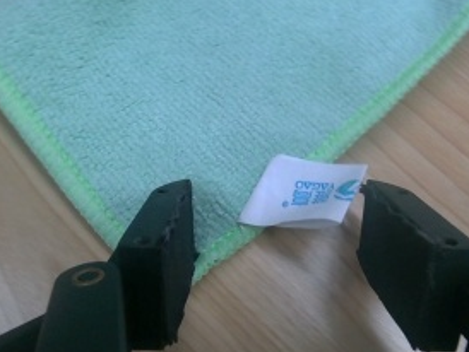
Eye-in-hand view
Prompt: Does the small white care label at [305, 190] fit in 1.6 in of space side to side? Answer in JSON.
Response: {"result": true}

